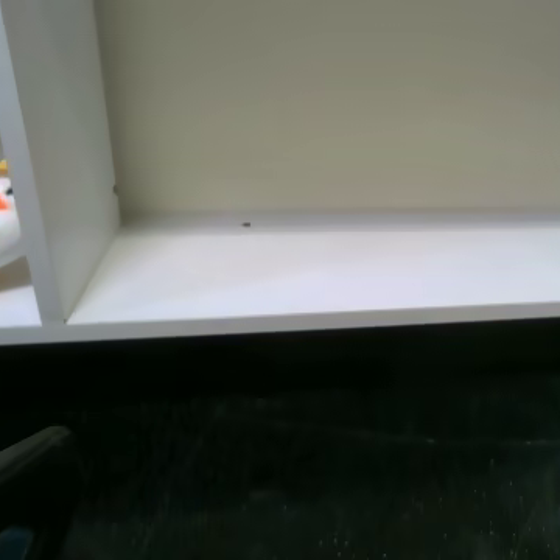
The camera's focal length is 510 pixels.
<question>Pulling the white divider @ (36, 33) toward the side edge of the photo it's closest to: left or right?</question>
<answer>left</answer>
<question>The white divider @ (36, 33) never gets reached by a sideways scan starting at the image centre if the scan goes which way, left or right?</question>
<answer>right</answer>
